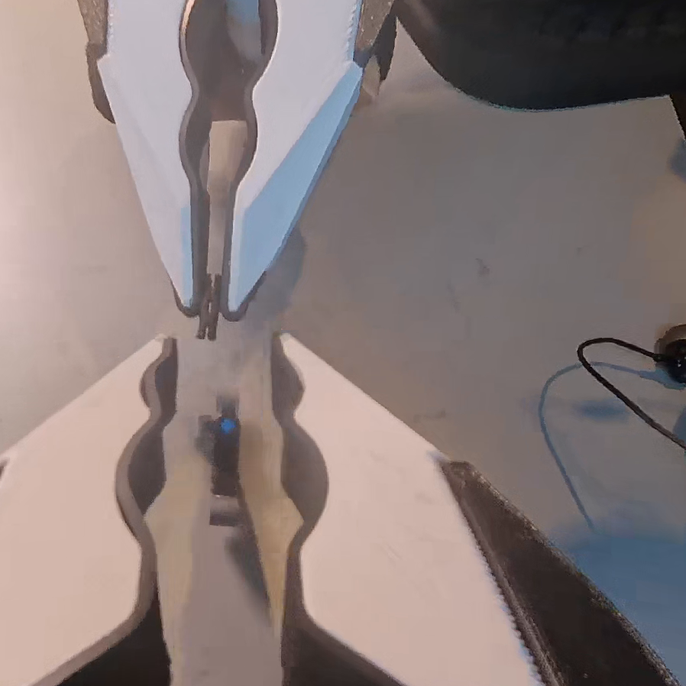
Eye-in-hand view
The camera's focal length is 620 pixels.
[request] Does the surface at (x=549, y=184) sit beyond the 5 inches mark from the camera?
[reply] yes
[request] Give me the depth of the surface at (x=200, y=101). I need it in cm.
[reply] ~15.0 centimetres
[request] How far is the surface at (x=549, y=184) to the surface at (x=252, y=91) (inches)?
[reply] ~6.9 inches
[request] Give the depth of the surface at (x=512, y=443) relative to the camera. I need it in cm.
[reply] ~21.4 centimetres
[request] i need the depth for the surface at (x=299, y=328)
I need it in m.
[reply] ~0.220 metres
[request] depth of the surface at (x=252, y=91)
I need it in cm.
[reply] ~14.9 centimetres
